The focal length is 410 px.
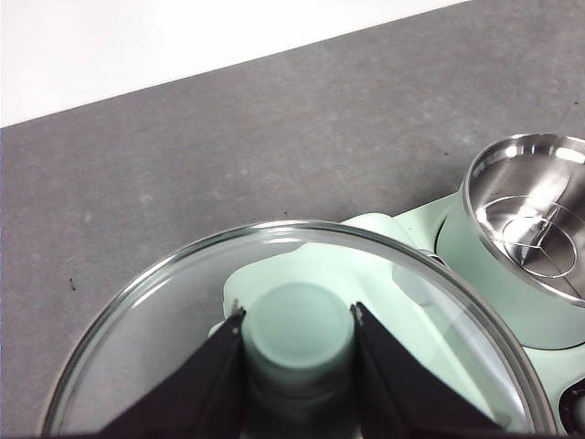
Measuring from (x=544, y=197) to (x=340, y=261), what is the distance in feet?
0.885

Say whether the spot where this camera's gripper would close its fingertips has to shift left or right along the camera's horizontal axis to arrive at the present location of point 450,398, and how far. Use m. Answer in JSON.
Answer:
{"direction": "right", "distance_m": 0.029}

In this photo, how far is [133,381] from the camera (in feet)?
0.525

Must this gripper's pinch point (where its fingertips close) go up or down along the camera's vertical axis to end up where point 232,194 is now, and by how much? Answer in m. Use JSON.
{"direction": "up", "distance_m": 0.060}

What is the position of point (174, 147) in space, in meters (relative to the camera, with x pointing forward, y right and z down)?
(0.532, -0.160, -0.092)

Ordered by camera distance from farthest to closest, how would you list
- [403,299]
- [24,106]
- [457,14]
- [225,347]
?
[457,14]
[24,106]
[403,299]
[225,347]

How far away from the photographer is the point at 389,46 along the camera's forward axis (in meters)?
0.660

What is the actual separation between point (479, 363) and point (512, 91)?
0.554m

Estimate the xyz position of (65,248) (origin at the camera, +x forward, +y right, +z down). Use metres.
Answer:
(0.445, -0.250, 0.030)

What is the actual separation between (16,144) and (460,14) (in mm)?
708

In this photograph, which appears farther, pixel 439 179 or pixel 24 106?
pixel 24 106

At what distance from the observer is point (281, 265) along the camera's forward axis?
0.576 ft

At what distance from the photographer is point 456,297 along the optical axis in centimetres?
16.5

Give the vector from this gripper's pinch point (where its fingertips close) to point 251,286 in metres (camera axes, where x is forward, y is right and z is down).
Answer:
(0.050, -0.021, -0.002)

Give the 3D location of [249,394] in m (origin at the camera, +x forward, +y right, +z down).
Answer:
(0.108, -0.013, 0.045)

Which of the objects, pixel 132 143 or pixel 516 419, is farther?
pixel 132 143

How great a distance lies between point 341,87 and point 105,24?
0.316 meters

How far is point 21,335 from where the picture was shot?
0.390 meters

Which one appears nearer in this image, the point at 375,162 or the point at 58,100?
the point at 375,162

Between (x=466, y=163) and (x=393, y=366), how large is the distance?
47.9 cm

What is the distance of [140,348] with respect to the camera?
0.163 meters

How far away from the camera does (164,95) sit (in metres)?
0.590

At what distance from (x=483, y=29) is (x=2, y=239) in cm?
74.6

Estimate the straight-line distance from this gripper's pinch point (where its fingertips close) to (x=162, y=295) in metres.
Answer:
0.072

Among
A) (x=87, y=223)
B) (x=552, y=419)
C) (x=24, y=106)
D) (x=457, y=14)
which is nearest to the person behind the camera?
(x=552, y=419)

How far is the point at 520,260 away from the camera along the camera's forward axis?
361mm

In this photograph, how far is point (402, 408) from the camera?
81mm
